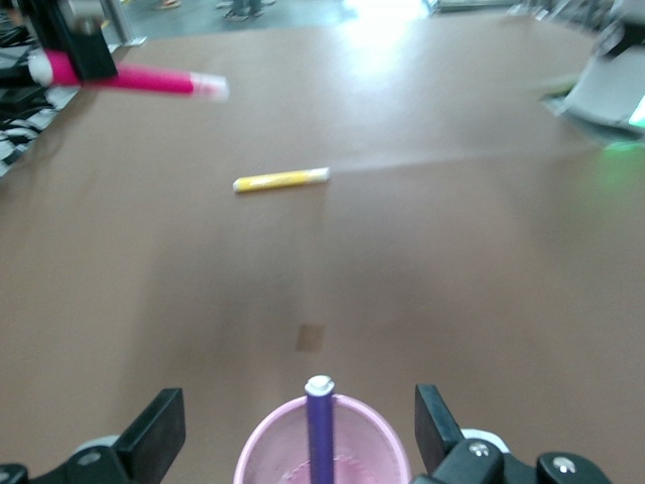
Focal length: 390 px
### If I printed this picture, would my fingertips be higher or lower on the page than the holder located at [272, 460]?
Higher.

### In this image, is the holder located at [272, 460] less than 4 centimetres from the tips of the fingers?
No.

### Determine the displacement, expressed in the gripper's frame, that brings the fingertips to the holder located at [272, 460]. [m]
Left by 0.021 metres, down by 0.067 metres and forward by 0.055 metres.

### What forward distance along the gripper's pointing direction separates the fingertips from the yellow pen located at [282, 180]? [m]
~0.407 metres.

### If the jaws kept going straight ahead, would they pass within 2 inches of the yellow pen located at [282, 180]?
No.

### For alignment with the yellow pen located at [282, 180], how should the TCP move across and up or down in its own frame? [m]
Left by 0.052 metres and up by 0.120 metres.

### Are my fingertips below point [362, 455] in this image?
No.

